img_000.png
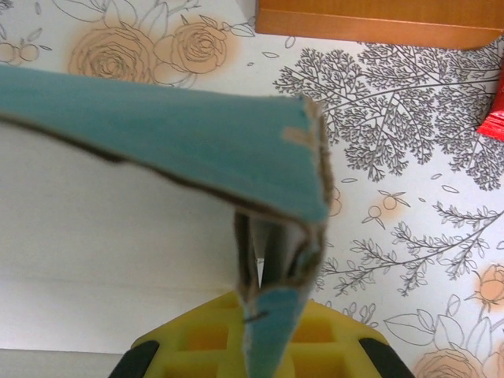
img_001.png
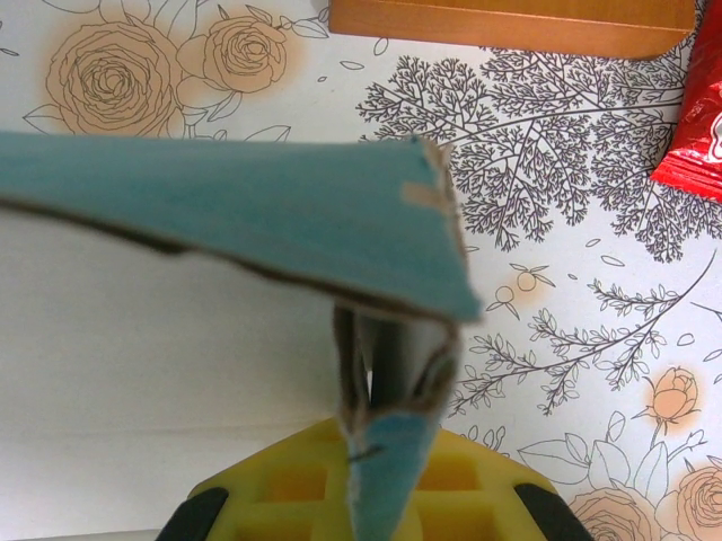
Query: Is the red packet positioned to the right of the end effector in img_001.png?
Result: Yes
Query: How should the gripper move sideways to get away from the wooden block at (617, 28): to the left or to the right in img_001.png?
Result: Left
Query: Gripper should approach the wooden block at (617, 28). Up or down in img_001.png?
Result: Up
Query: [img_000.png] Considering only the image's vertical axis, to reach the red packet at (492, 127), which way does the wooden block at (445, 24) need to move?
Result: Down
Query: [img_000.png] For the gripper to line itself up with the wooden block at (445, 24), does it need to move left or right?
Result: Right
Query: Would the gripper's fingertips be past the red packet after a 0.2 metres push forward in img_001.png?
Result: Yes
